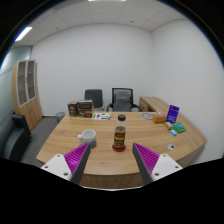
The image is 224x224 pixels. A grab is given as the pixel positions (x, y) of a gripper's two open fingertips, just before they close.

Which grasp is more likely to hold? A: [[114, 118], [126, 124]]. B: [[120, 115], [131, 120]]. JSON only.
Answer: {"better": "A", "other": "misses"}

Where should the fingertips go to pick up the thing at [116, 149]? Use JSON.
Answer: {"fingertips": [[114, 120], [127, 121]]}

